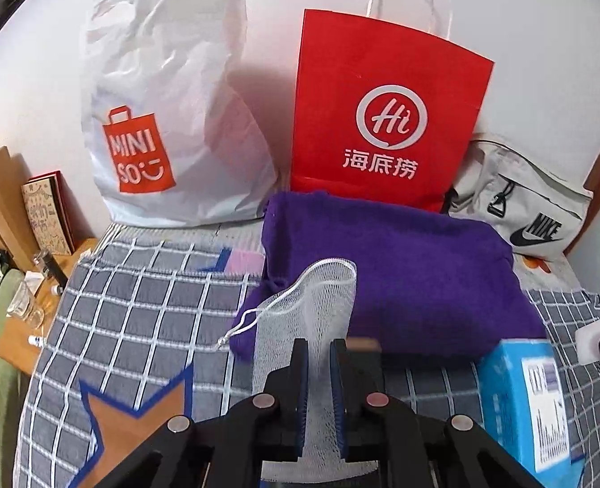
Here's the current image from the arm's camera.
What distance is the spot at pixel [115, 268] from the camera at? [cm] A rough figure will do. About 28 cm.
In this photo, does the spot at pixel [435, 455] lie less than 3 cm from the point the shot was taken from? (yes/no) no
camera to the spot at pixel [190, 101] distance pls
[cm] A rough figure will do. Estimated at 21 cm.
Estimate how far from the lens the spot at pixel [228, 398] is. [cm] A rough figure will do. The depth is 20 cm.
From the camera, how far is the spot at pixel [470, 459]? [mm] Approximately 41 mm.
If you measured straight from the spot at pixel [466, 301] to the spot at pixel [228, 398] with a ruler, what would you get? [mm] About 291 mm, straight-line.
